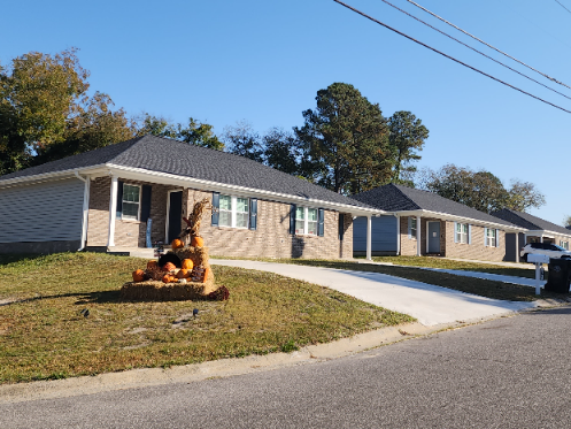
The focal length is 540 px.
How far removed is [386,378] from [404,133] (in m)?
54.2

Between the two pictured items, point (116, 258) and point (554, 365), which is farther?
point (116, 258)

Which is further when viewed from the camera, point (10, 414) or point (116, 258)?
point (116, 258)

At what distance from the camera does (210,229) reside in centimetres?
2015

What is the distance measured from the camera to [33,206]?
68.8 feet

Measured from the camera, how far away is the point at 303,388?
560 centimetres

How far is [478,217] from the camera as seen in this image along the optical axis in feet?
122

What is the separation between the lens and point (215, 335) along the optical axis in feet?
27.0

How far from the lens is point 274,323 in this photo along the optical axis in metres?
8.91

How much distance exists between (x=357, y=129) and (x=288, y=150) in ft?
23.1

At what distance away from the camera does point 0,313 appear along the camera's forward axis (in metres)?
10.2

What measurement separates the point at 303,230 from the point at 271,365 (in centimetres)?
1725

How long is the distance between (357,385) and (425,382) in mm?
715

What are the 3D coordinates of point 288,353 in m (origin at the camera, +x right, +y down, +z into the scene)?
(0.05, 1.92, 7.49)

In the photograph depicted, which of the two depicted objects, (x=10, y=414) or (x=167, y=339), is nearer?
(x=10, y=414)

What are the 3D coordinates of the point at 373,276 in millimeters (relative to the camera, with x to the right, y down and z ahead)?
(2611, 1825, 15890)

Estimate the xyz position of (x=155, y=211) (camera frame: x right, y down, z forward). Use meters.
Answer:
(-4.75, -0.12, 20.09)

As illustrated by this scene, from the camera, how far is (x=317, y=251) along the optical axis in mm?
24948

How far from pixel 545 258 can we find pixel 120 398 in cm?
1322

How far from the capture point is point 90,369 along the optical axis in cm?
651

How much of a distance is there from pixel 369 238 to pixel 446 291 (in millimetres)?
13543

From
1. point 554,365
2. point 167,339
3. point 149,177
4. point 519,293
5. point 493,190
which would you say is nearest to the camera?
point 554,365

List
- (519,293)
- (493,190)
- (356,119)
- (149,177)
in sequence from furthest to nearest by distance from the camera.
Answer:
(493,190)
(356,119)
(149,177)
(519,293)
